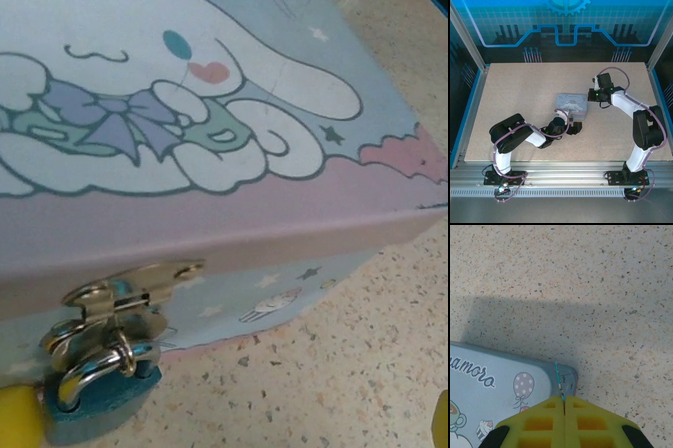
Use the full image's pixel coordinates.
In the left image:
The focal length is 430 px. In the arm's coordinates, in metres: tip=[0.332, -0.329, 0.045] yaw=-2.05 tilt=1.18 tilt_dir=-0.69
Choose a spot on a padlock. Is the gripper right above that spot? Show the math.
Padlock: at (97, 399)
Where the gripper would land: (181, 445)
Error right in the image ≈ -0.029 m
Error up in the image ≈ -0.001 m
Image right, in the arm's axes = (cos(yaw), sin(yaw)) = (cos(-2.05), sin(-2.05)) = (-0.461, -0.887)
Image up, in the arm's axes = (-sin(yaw), cos(yaw)) = (0.887, -0.461)
Move = error right × image right + error up × image up = -0.029 × (-0.461, -0.887) + (-0.001) × (0.887, -0.461) = (0.012, 0.026) m
Target = tip + move = (0.332, -0.329) + (0.012, 0.026) = (0.344, -0.303) m
Length of the move = √(0.012² + 0.026²) = 0.029 m
Lined up (within 0.02 m)? 0.029 ≥ 0.02, so no
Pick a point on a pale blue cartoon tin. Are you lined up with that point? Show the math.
Pale blue cartoon tin: at (208, 133)
Where the gripper would land: (181, 445)
Error right in the image ≈ -0.026 m, after correcting for the viewing angle (in raw pixels, the point is right of the landing spot)
Error up in the image ≈ 0.031 m
Image right, in the arm's axes = (cos(yaw), sin(yaw)) = (cos(-2.05), sin(-2.05)) = (-0.461, -0.887)
Image up, in the arm's axes = (-sin(yaw), cos(yaw)) = (0.887, -0.461)
Move = error right × image right + error up × image up = -0.026 × (-0.461, -0.887) + 0.031 × (0.887, -0.461) = (0.039, 0.009) m
Target = tip + move = (0.332, -0.329) + (0.039, 0.009) = (0.371, -0.320) m
Length of the move = √(0.039² + 0.009²) = 0.040 m
Lined up (within 0.02 m)? 0.040 ≥ 0.02, so no
